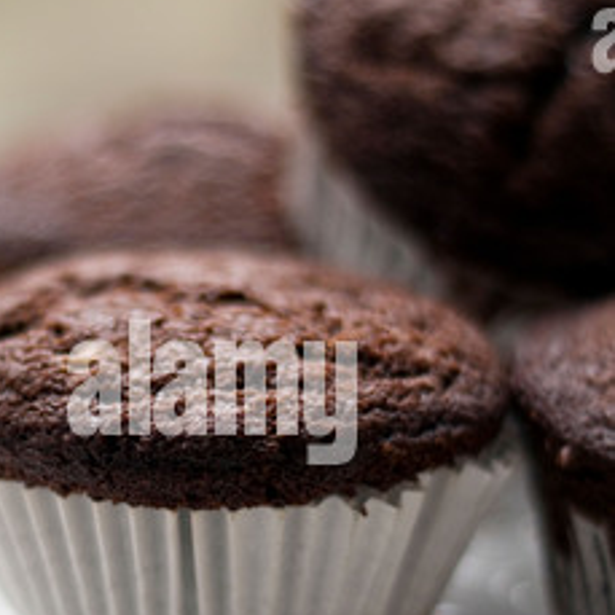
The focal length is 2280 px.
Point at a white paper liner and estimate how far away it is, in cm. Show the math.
Location: (226, 589)
Edges: (1, 584), (441, 589)
Span in the image = √((441 - 1)² + (589 - 584)²) = 440 px
True span ≈ 6.0 cm
Depth = focal length · true span / span in the image = 2280 · 6.0 / 440 = 31.1 cm
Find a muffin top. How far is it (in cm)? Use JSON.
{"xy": [213, 447], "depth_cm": 28.9}
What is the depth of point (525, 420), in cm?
32.1
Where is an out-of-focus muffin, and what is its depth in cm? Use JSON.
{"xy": [132, 192], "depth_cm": 39.4}
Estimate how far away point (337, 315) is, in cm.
31.4
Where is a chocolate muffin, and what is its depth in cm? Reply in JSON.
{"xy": [213, 490], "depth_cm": 29.1}
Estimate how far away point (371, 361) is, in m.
0.305
